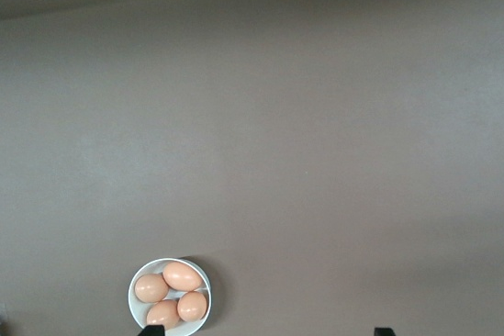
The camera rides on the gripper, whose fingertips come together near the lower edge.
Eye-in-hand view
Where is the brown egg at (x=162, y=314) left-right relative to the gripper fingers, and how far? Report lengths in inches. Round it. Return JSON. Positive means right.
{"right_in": -7}
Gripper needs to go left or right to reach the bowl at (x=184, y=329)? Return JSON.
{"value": "left"}
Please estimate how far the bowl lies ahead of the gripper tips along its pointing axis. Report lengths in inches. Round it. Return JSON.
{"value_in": 13}
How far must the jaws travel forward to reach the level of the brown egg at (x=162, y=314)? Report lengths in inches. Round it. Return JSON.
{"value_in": 13}
